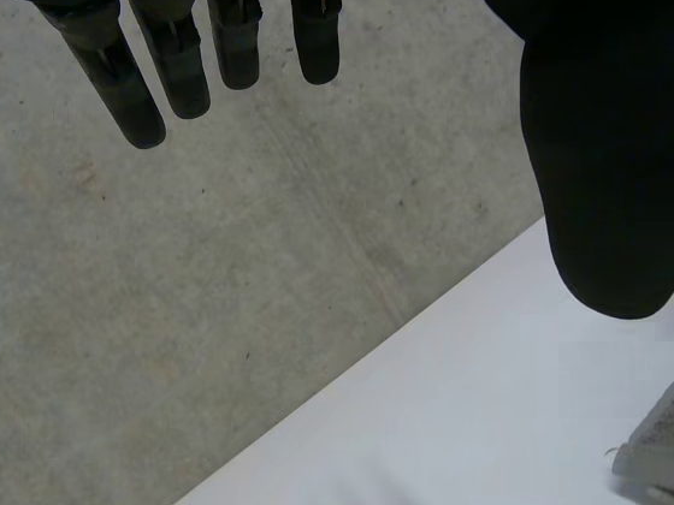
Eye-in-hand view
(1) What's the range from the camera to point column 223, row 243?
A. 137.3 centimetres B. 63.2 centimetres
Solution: B
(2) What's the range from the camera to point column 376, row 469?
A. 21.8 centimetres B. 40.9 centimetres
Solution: B
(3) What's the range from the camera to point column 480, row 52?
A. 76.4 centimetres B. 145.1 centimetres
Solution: A
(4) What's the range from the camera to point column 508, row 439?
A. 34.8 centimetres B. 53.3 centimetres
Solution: A
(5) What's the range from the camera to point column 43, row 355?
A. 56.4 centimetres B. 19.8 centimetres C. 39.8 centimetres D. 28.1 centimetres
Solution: A
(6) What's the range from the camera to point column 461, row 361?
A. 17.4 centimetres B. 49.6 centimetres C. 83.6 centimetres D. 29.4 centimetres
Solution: B
